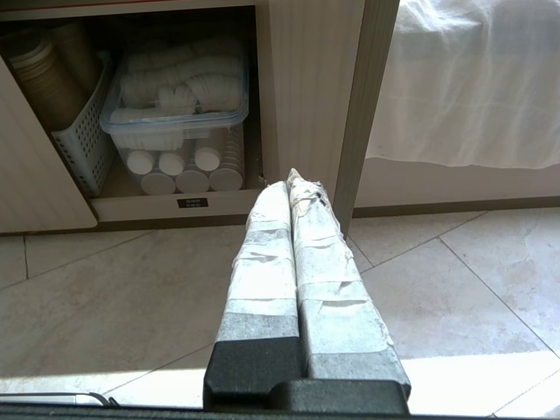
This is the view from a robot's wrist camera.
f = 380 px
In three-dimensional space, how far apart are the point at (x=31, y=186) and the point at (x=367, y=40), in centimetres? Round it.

70 centimetres

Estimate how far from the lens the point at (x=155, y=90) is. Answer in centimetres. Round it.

84 centimetres

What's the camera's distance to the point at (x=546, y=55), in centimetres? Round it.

65 centimetres

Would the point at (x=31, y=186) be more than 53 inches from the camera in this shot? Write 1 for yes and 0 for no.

0

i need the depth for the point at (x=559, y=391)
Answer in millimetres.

699 millimetres

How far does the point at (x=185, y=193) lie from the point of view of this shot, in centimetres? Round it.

86 centimetres

